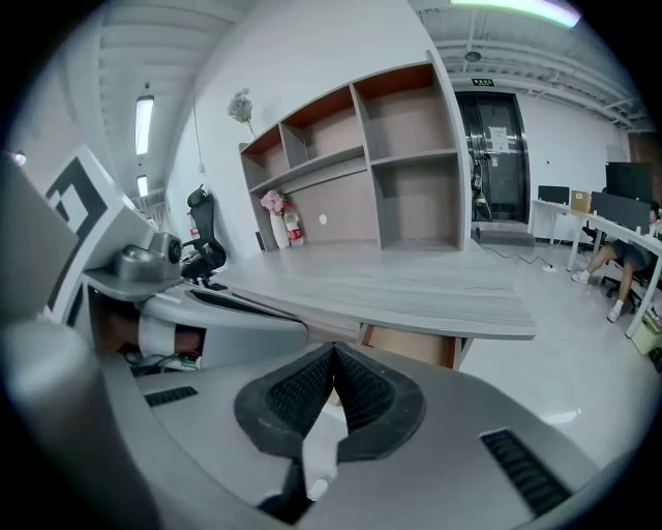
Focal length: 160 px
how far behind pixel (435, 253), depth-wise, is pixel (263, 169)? Around 34.7 centimetres, I think.
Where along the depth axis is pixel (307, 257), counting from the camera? Pixel (307, 257) sits about 58.5 centimetres away.
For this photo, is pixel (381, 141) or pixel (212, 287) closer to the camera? The closer one is pixel (381, 141).
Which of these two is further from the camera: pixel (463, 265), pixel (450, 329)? Pixel (463, 265) lies farther out.
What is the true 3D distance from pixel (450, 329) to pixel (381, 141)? About 60.5 centimetres.
